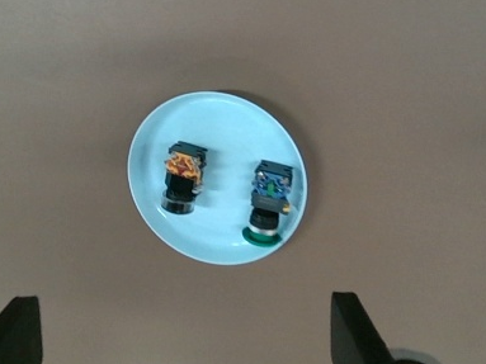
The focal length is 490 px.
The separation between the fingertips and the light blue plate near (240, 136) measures 32.9 cm.
